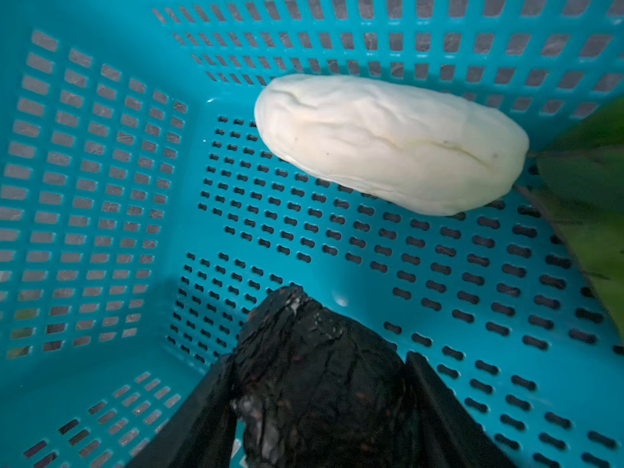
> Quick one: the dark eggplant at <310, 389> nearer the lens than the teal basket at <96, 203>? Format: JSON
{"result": true}
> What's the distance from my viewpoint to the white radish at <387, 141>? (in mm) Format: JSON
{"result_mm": 100}
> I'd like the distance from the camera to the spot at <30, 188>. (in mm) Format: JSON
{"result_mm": 145}
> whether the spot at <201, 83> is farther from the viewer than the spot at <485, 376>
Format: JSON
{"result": true}
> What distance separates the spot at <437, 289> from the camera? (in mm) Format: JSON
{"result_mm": 136}
